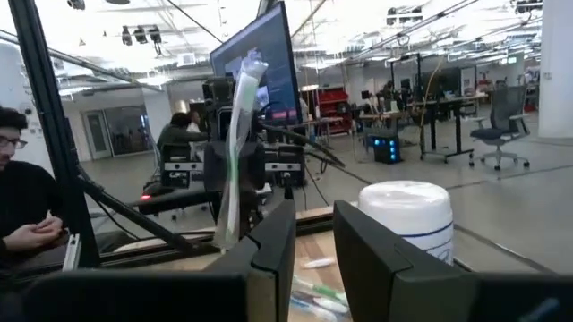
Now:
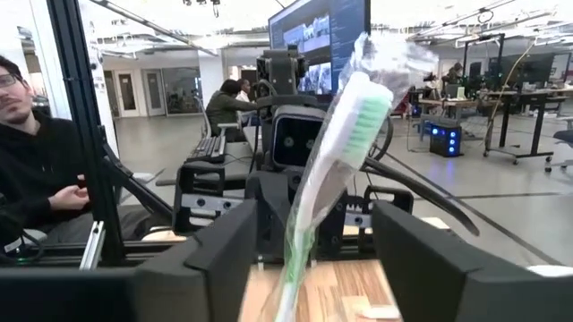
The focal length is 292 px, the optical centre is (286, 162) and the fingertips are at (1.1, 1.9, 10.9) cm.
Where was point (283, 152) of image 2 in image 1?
[225, 132]
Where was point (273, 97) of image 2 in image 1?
[216, 104]
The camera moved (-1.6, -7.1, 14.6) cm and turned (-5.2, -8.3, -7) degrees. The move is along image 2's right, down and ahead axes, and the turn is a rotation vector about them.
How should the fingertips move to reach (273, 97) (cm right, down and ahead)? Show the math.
Same point in image 1: (216, 104)
Lens distortion: small
Without the rotation = (216, 104) rotated by (5.2, 8.3, 7) degrees = (267, 72)
Disparity in y = 72 - 97 = -25 px
Pixels from centre = 72 - 162 = -90 px
Depth = (focal length · move down - pixels from centre · move ahead) / disparity = (292 · (-7.1) - (-90) · 14.6) / (-25) = (-2073.2 - (-1314)) / (-25) = -759.2 / (-25) = 30.4 cm
Right of the camera = (x - centre x) · depth / focal length = (273 - 286) · 30.4 / 292 = -1.4 cm
Down from the camera = (y - centre y) · depth / focal length = (97 - 162) · 30.4 / 292 = -6.8 cm
From the fingertips = (right, down, depth) - fingertips = (-1.4, -6.8, 30.4) - (1.1, 1.9, 10.9) = (-2.5, -8.7, 19.5) cm
If I closed now, would that point be between the fingertips? no
